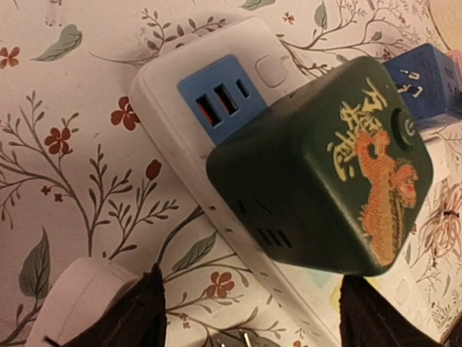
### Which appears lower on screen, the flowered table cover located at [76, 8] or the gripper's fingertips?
the gripper's fingertips

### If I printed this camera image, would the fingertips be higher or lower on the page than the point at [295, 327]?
higher

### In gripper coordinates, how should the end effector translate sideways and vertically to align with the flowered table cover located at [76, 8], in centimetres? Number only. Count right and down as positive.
(-9.2, -9.3)

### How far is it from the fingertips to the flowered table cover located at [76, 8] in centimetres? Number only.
15.4

